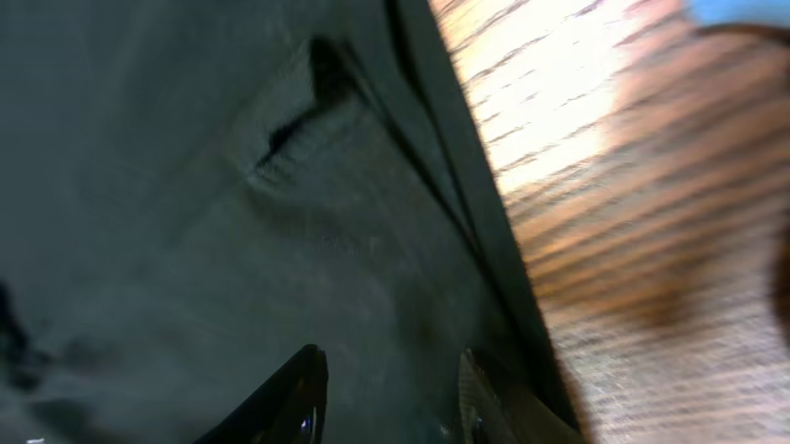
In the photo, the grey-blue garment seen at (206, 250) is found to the left of the gripper.
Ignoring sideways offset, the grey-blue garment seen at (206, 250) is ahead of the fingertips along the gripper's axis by 89 millimetres.
